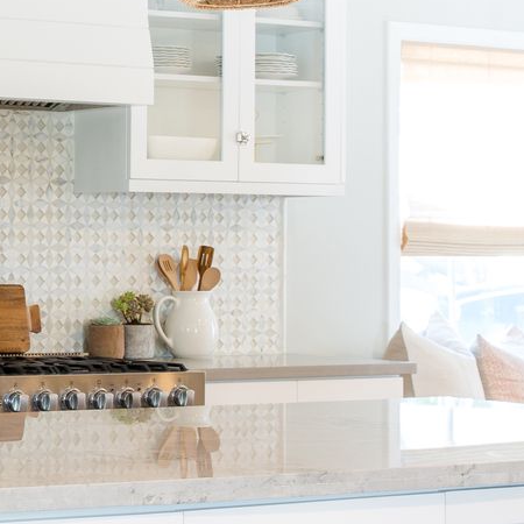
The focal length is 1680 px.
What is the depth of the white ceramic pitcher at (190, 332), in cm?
570.3
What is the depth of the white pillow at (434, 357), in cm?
600.4
